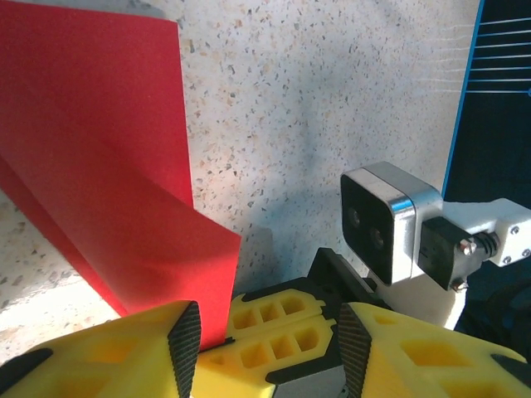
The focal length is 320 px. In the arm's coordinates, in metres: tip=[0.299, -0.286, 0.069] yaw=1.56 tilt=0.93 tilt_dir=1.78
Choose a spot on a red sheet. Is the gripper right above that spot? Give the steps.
Red sheet: pixel (94, 166)
Spot straight below the gripper: (183, 273)
Gap right in the picture ≈ -0.018 m
Gap up in the picture ≈ 0.041 m
Picture right, in the arm's axes = (cos(yaw), sin(yaw)) = (cos(1.56), sin(1.56)) = (0.011, 1.000)
Picture up, in the arm's axes = (-sin(yaw), cos(yaw)) = (-1.000, 0.011)
Move = gap right × picture right + gap up × picture up = -0.018 × (0.011, 1.000) + 0.041 × (-1.000, 0.011) = (-0.041, -0.018) m
New position = tip + move = (0.299, -0.286) + (-0.041, -0.018) = (0.258, -0.304) m
Distance to move = √((-0.041)² + (-0.018)²) = 0.045 m
Lined up (within 0.02 m)? 0.045 ≥ 0.02, so no
